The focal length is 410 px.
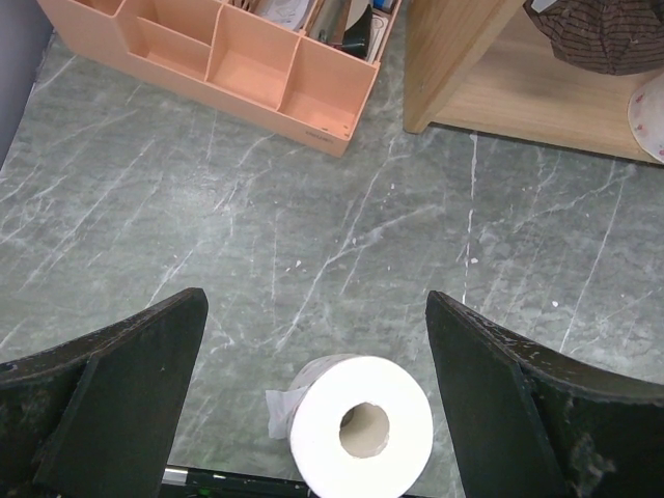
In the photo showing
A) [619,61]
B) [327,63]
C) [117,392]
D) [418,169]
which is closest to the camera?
[117,392]

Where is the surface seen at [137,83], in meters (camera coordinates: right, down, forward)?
(-0.215, -0.187, 0.448)

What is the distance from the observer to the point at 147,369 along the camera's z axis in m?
0.106

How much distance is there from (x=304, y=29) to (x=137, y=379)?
1.277 ft

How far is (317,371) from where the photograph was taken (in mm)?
328

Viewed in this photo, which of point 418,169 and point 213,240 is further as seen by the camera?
point 418,169

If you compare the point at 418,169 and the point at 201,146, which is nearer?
the point at 201,146

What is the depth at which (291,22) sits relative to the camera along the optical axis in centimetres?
42.5

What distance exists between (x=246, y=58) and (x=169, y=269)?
0.245m

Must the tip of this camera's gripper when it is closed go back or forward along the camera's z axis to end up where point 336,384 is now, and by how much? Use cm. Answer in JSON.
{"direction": "forward", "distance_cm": 15.4}

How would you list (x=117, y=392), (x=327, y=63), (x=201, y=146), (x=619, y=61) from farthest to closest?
(x=201, y=146) → (x=327, y=63) → (x=619, y=61) → (x=117, y=392)

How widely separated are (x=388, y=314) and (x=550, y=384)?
37.6cm

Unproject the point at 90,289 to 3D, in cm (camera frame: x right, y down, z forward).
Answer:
(-23.4, 3.7, 39.3)

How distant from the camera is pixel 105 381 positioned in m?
0.087

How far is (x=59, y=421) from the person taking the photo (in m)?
0.073

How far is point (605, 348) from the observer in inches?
18.82

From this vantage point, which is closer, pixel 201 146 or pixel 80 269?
pixel 80 269

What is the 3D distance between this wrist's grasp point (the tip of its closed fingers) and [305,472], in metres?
0.194

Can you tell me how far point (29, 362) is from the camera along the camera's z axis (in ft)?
0.272

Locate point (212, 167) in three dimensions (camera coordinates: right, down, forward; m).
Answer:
(-0.129, -0.092, 0.442)

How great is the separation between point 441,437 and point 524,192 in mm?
309

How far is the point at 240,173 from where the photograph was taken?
0.446 metres

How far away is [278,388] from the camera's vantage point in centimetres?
40.6

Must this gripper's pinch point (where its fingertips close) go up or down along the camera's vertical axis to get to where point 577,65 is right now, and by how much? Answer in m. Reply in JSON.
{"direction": "up", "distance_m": 0.156}

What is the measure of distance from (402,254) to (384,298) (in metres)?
0.054

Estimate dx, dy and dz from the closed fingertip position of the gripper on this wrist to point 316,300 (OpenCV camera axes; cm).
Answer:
(-1.6, 3.3, 28.1)

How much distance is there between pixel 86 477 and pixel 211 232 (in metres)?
0.359
